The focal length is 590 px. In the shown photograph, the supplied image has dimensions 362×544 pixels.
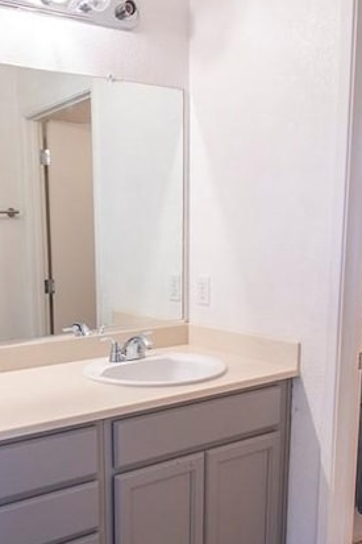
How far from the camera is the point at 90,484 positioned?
153 centimetres

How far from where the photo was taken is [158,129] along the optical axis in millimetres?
2404

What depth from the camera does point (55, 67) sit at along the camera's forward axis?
6.84 ft

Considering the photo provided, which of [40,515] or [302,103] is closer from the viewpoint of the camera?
[40,515]

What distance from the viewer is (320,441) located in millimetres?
1978

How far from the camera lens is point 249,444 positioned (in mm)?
1926

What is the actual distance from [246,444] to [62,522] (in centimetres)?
69

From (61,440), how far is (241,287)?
3.31 feet

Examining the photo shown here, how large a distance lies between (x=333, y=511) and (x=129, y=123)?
5.15 ft

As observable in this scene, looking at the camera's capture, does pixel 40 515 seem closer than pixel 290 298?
Yes

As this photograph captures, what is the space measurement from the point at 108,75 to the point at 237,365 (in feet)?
3.74

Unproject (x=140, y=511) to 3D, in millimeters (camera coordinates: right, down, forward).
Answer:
(-118, 699, 1646)

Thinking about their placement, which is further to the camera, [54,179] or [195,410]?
[54,179]

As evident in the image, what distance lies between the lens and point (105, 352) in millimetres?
2230

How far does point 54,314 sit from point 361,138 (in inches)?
44.8

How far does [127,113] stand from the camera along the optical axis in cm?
232

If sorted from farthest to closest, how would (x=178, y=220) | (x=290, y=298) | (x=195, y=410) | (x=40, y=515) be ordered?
1. (x=178, y=220)
2. (x=290, y=298)
3. (x=195, y=410)
4. (x=40, y=515)

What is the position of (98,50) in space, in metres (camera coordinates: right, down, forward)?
(-0.31, -0.77, 2.18)

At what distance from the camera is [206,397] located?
5.82 feet

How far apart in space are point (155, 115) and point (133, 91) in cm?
13

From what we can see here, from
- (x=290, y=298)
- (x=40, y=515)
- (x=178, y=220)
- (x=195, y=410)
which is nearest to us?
(x=40, y=515)

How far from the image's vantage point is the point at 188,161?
2439mm

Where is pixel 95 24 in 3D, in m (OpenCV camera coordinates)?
(-0.31, -0.85, 2.15)
